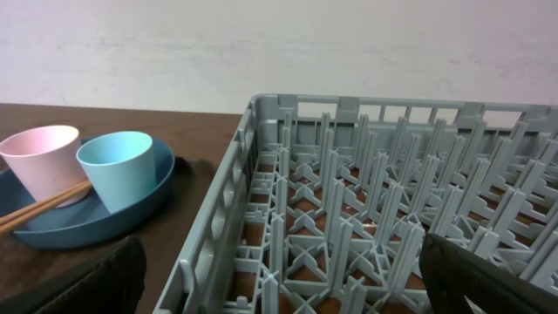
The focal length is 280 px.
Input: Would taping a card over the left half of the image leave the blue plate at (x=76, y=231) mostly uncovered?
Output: no
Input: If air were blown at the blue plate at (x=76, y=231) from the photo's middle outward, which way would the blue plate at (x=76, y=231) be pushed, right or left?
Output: left
